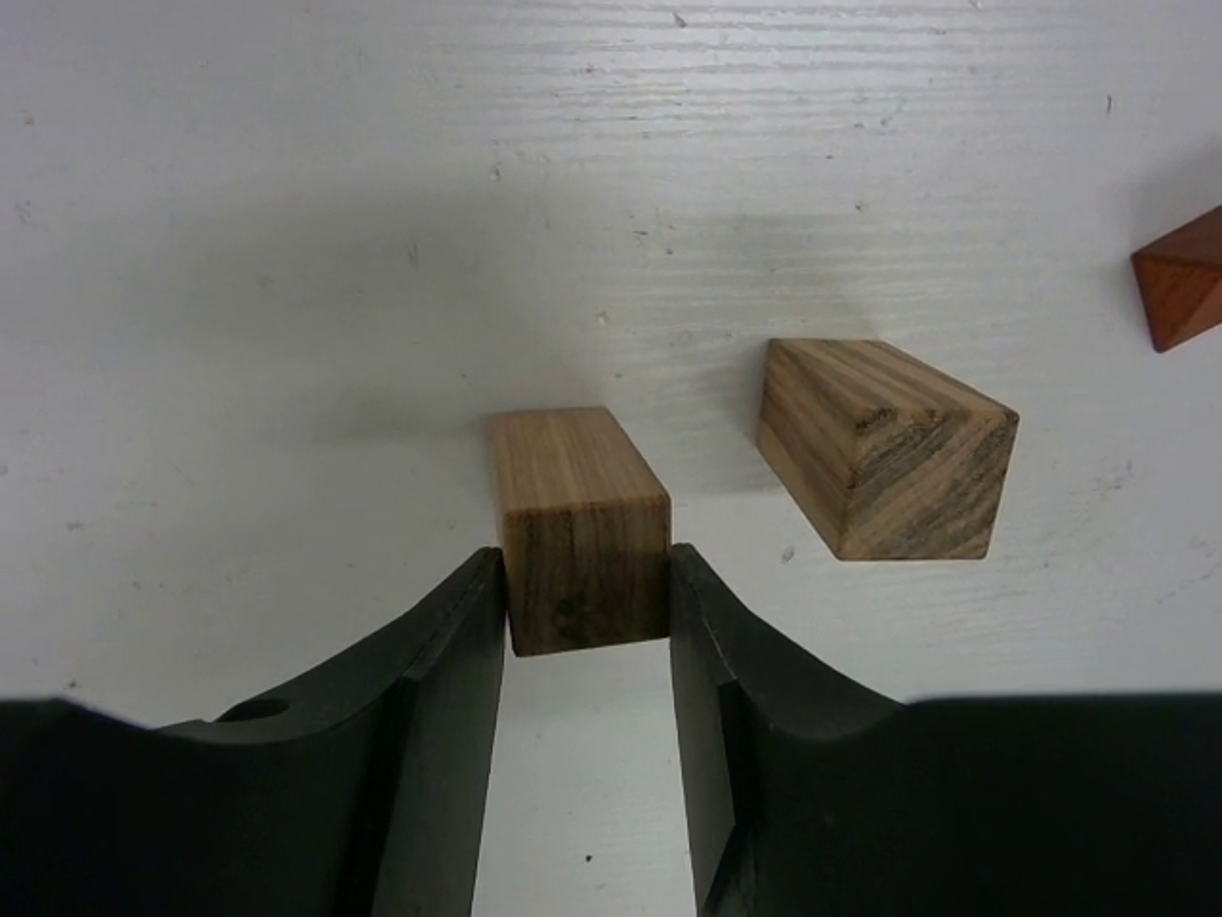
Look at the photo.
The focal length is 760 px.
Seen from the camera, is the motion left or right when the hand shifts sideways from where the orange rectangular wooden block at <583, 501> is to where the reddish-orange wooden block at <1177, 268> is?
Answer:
right
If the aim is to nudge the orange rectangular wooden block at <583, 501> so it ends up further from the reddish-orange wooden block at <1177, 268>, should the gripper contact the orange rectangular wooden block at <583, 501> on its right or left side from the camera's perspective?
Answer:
right
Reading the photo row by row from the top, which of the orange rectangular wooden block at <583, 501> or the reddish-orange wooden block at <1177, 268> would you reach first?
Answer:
the reddish-orange wooden block
